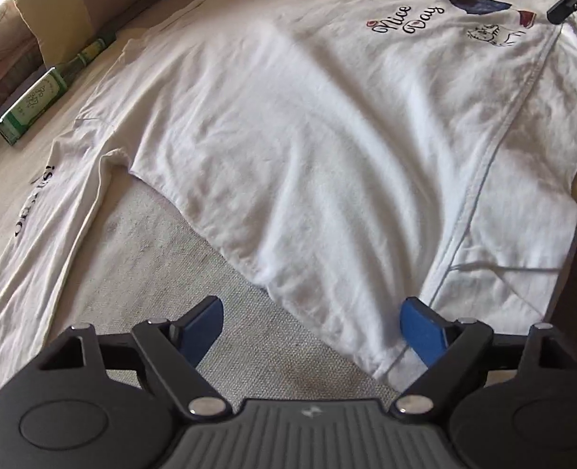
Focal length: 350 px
Tell me the distance from the camera to the spot at (386, 22). Tell me briefly.
27.5 centimeters, roughly.
Looking at this photo, would you say the spot at (54, 55) is nearer to the camera than the spot at (333, 360)? (Y/N)
N.
What's the camera's distance to the spot at (470, 355)? Tell me briefly.
Its depth is about 7.6 centimeters.
i need the depth for the spot at (241, 185)
Tell me briefly.
Roughly 22.7 centimeters from the viewpoint.
Need depth of the spot at (227, 26) from the camera. Tell me briefly.
Its depth is about 35.3 centimeters.
Please report the distance between the lens and the spot at (105, 318). Tell me briefly.
Roughly 20.9 centimeters from the viewpoint.
